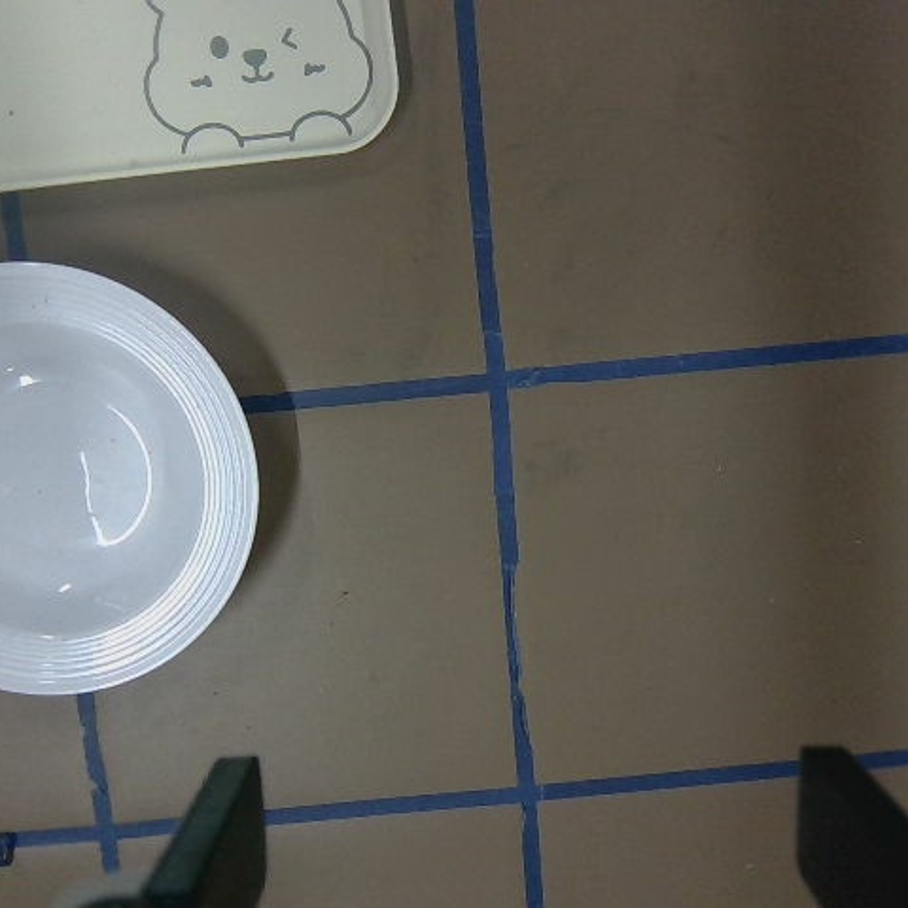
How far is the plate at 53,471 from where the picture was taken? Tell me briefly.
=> Roughly 47 cm from the viewpoint.
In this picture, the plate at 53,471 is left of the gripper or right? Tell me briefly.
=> That's left.
